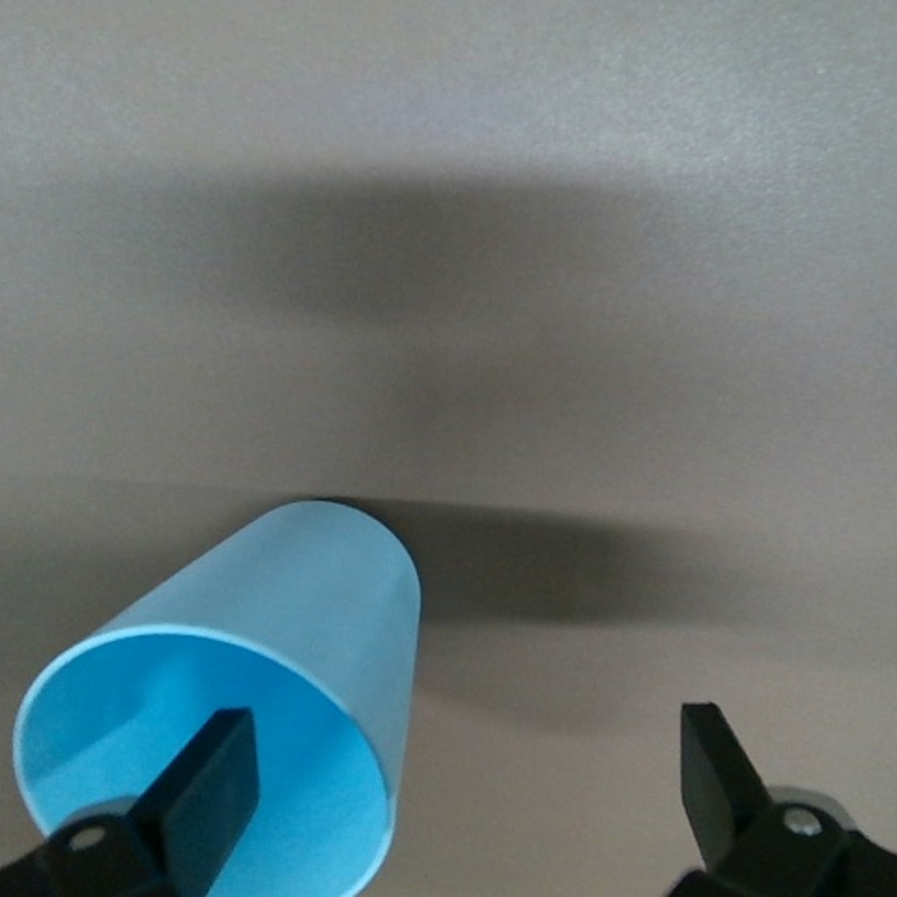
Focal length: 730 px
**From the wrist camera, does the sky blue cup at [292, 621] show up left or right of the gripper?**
Left.

